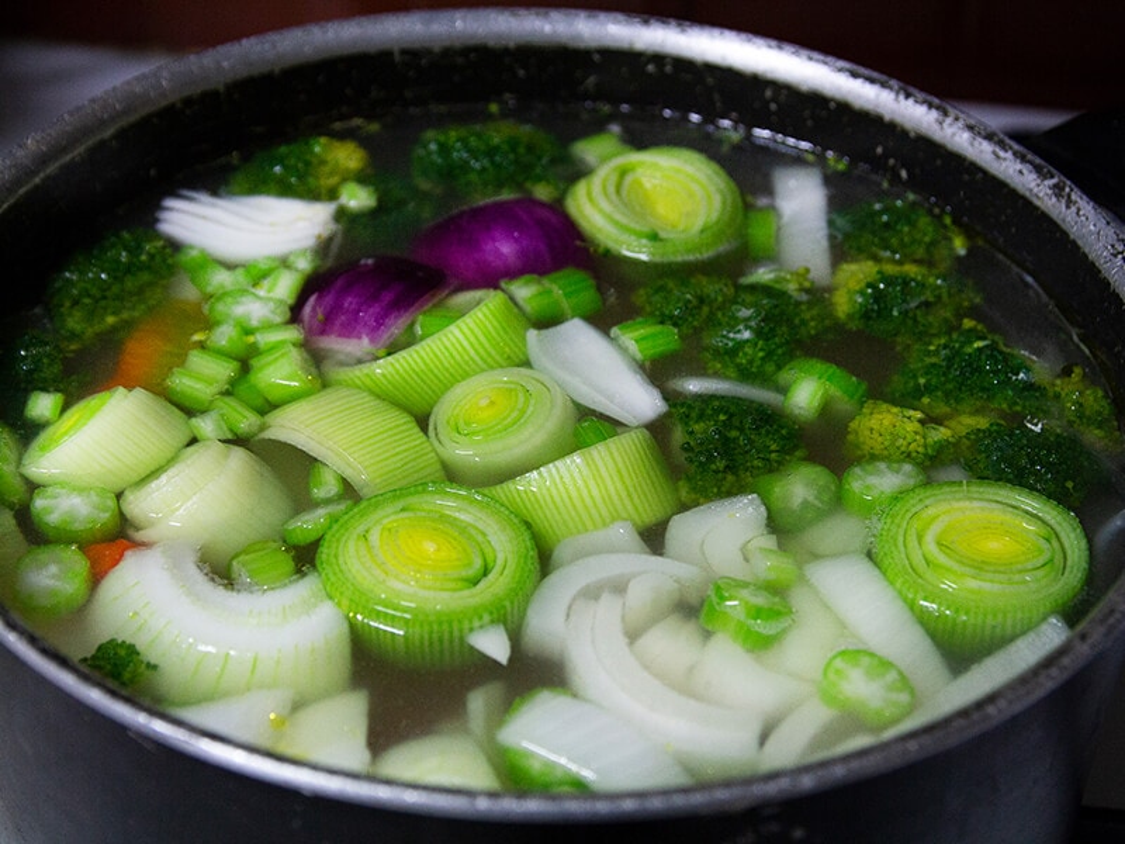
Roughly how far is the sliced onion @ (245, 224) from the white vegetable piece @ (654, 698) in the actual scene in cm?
About 20 centimeters
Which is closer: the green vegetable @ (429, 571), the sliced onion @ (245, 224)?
The green vegetable
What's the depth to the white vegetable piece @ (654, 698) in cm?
About 44 centimeters
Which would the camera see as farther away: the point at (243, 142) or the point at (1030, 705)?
The point at (243, 142)
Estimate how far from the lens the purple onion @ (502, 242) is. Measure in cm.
About 55 centimeters
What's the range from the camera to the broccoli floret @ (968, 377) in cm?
About 51 centimeters
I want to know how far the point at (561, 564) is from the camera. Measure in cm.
About 47 centimeters
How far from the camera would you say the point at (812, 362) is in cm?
About 52 centimeters
